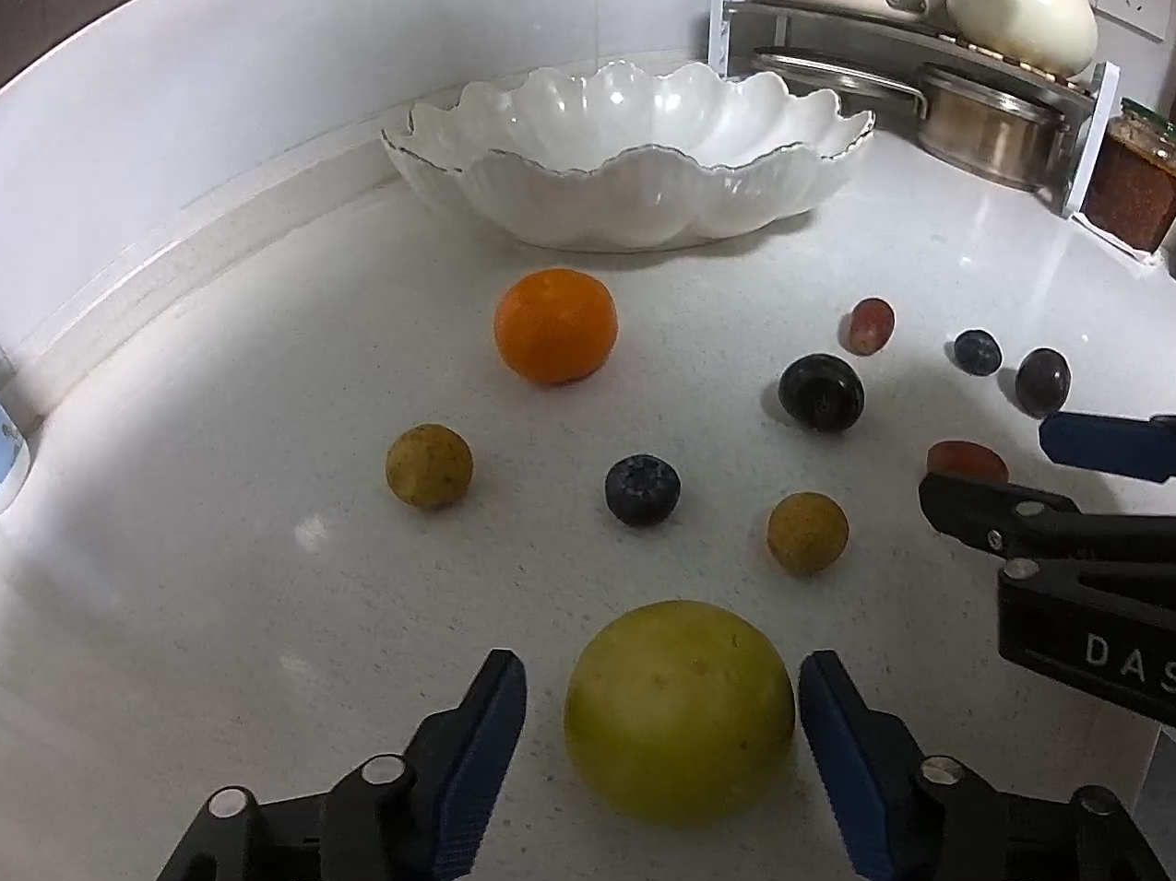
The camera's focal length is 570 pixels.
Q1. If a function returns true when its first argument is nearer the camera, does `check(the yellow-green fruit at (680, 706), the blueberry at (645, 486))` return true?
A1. Yes.

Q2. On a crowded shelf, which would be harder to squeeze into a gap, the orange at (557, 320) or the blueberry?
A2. The orange.

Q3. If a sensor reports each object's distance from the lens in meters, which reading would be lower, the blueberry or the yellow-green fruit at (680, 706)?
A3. The yellow-green fruit.

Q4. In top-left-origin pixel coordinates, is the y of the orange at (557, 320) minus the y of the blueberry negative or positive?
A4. Negative.

